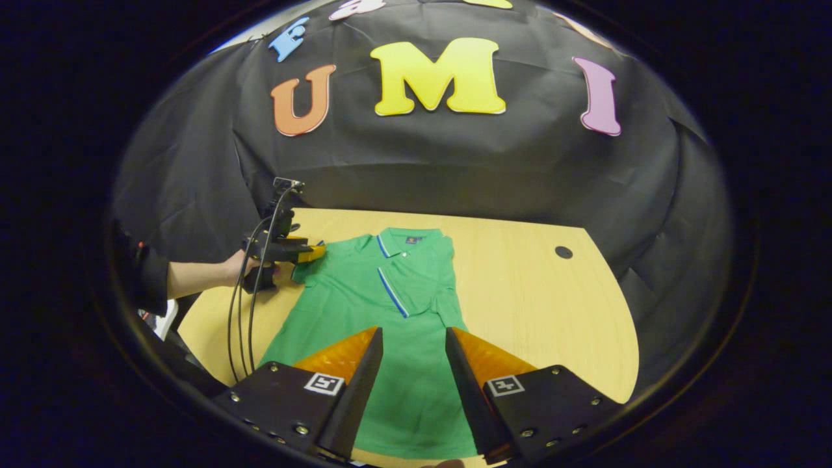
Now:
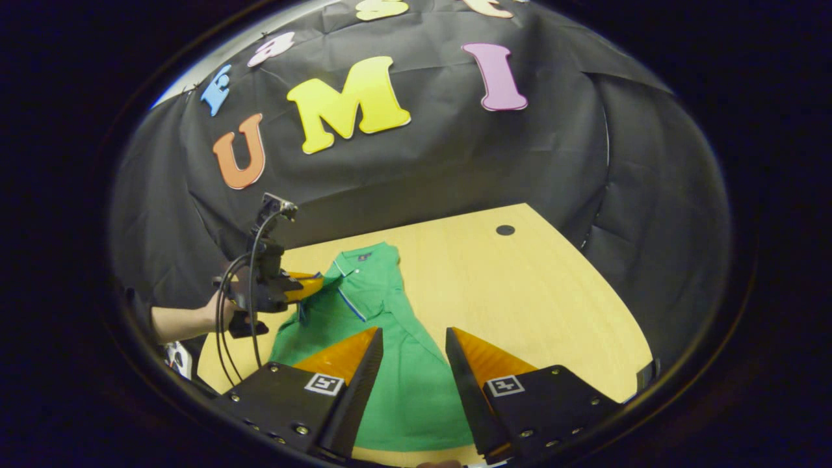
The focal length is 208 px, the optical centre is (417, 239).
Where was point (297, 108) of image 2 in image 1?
[379, 66]
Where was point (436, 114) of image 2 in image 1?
[533, 113]
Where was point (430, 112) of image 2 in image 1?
[527, 109]
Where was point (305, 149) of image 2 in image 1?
[378, 110]
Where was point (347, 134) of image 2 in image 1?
[431, 105]
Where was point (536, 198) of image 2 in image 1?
[596, 227]
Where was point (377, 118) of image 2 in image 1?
[469, 98]
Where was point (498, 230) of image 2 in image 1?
[556, 250]
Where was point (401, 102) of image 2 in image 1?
[499, 90]
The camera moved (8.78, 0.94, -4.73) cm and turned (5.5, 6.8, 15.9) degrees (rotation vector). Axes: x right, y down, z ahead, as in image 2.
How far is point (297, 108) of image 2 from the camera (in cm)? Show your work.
Match in image 1: (379, 66)
Lens distortion: too large to triangulate
Depth by eye ≈ 45.0 cm
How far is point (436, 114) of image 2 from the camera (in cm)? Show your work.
Match in image 1: (533, 113)
Lens distortion: too large to triangulate
Depth by eye ≈ 47.5 cm
